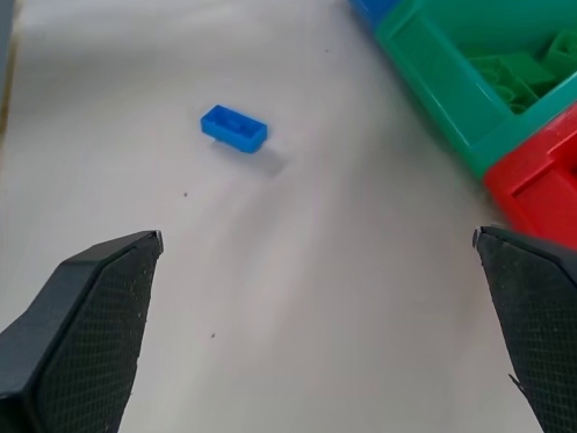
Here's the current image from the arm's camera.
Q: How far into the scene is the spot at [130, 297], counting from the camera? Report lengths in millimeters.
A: 85
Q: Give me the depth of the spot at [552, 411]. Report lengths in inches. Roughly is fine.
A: 3
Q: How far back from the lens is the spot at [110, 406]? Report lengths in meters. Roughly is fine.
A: 0.08
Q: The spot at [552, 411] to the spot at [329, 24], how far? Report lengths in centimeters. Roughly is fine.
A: 31
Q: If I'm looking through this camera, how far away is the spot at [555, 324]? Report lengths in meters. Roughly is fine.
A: 0.07
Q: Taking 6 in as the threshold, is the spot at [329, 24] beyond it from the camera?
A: yes
